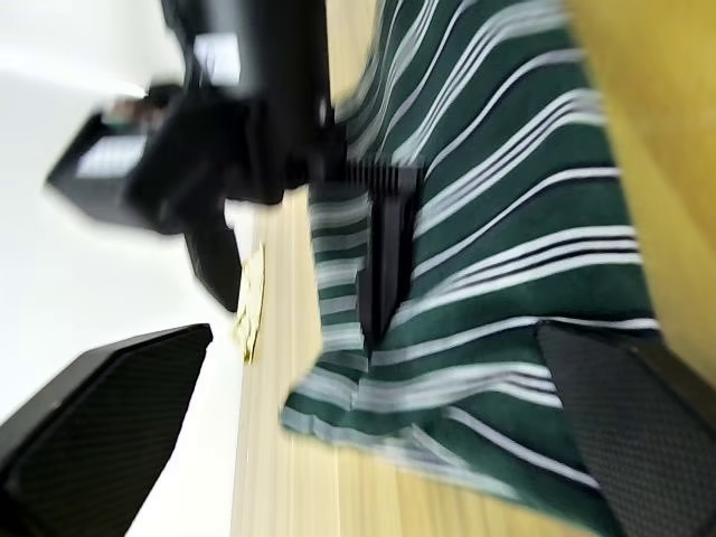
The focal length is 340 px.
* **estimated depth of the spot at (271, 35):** 13.2cm
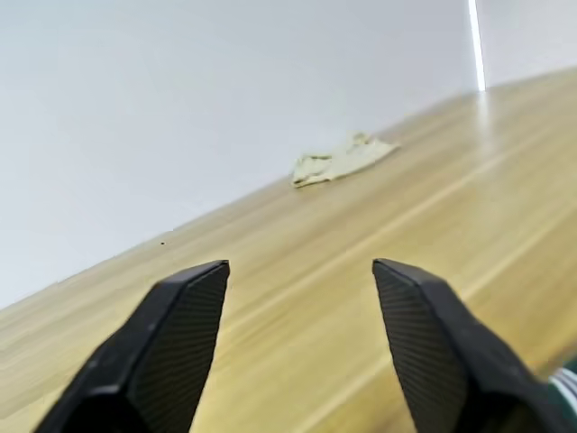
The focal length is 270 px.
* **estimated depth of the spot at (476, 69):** 78.7cm
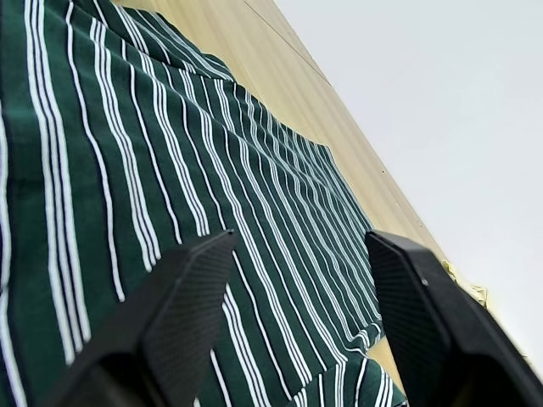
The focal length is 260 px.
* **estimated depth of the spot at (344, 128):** 64.9cm
